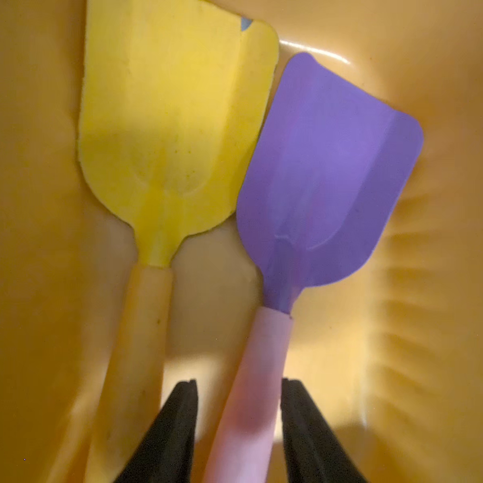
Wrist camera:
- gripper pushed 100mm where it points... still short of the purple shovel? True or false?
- False
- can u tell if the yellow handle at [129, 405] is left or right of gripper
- Left
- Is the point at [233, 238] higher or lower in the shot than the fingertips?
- Higher
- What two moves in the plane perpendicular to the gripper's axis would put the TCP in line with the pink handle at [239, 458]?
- Right: 2mm, then down: 31mm
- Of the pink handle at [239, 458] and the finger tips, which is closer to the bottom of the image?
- The pink handle at [239, 458]
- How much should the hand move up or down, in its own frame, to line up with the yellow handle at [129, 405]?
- Down: 4mm
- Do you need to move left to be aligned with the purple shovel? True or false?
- False
